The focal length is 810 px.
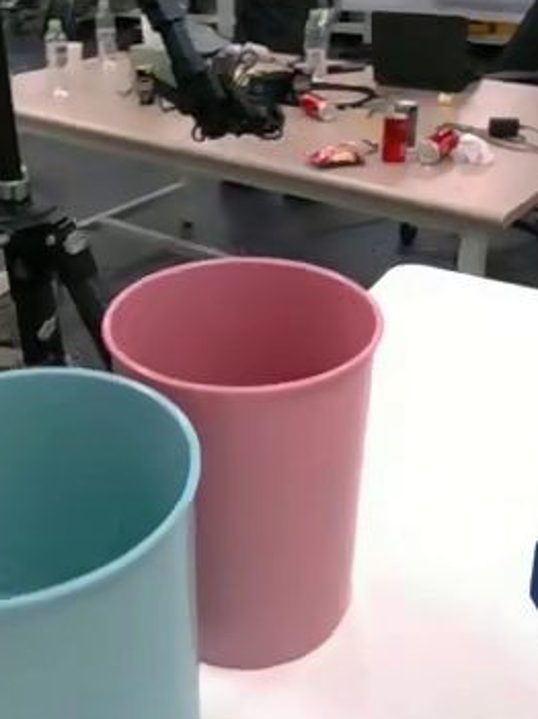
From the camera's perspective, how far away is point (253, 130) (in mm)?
949

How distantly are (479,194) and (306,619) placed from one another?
123.1cm

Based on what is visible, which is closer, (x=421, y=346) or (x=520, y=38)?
(x=421, y=346)

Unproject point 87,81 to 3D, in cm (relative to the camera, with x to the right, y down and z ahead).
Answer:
(-57.5, -88.0, 250.7)

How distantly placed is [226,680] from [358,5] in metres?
6.175

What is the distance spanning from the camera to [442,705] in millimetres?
509

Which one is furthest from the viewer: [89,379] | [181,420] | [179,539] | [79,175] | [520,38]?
[79,175]

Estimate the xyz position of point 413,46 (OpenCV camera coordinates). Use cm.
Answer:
(40.8, -88.4, 226.9)

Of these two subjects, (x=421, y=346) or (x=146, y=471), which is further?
(x=421, y=346)

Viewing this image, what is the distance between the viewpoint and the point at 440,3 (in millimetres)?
5735

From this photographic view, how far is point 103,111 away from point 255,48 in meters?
0.738

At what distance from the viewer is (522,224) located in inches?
130.95

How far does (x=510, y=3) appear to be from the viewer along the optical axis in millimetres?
5564

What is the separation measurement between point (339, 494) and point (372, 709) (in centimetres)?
14.0

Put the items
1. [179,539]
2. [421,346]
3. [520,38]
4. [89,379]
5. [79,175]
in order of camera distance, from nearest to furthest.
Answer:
[179,539] < [89,379] < [421,346] < [520,38] < [79,175]

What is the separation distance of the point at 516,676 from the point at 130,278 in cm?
263.2

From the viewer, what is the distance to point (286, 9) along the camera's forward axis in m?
2.899

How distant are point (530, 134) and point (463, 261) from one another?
0.548 metres

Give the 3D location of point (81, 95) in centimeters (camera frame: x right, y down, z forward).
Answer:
(-55.6, -78.1, 234.7)

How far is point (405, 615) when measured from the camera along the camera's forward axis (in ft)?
1.868

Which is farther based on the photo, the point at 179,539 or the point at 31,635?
the point at 179,539

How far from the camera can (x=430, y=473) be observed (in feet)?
2.307

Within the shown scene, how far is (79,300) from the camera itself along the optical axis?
917 mm
